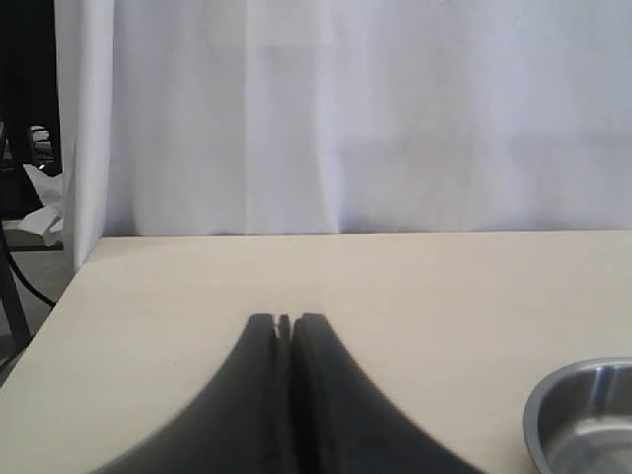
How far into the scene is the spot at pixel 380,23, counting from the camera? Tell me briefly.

Roughly 61.2 cm from the viewpoint.

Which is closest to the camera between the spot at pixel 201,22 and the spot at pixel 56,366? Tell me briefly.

Pretty sure it's the spot at pixel 56,366.

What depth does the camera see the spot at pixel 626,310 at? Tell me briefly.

Maybe 54.1 cm.

